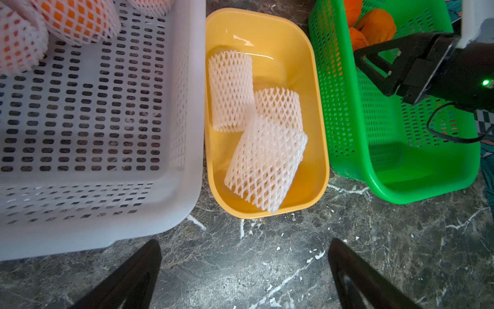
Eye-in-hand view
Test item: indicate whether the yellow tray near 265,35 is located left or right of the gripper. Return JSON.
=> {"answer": "right"}
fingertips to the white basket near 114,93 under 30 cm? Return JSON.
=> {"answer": true}
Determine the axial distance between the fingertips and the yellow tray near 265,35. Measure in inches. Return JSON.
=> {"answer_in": 9.5}
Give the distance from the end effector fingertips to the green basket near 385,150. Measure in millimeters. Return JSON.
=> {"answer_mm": 400}
